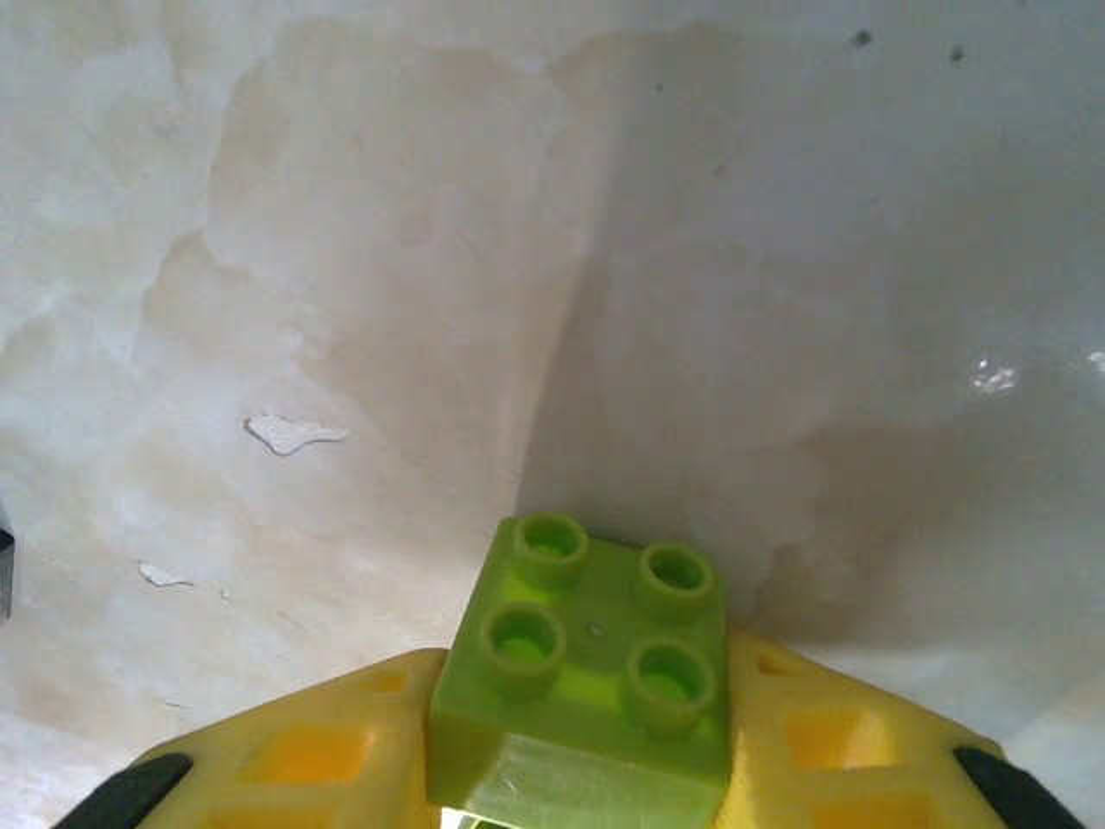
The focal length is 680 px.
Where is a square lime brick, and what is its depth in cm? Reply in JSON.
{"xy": [580, 700], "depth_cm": 7.3}
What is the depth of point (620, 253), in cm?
7.6
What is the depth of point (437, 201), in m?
0.078
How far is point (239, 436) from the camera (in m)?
0.105
